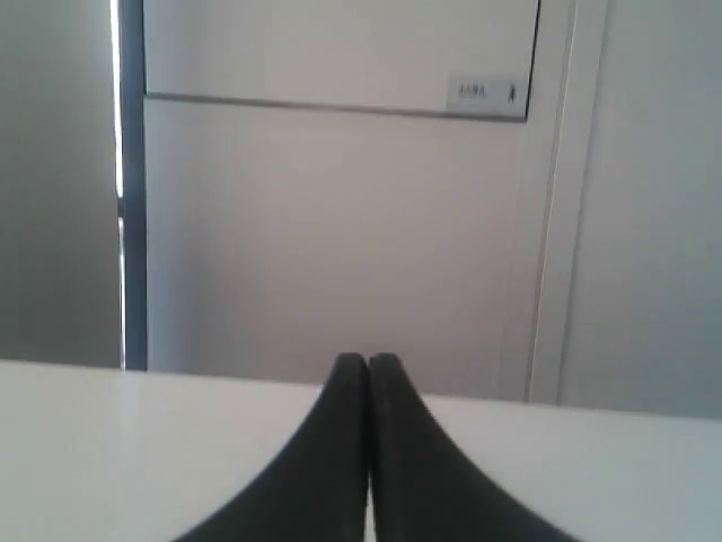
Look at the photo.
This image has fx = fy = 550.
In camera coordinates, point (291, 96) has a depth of 83 centimeters.
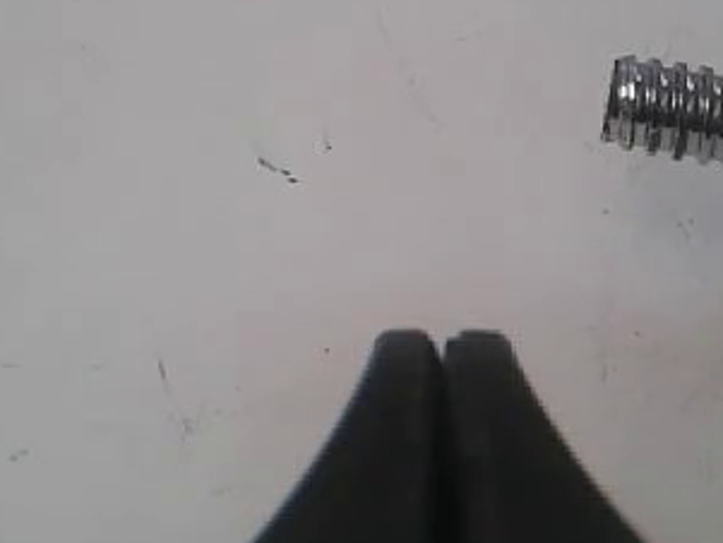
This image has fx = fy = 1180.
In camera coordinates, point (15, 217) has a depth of 28 centimeters.
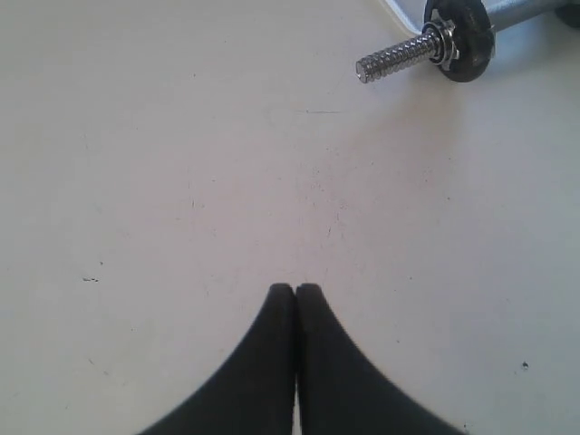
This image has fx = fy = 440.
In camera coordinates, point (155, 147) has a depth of 43 centimeters.
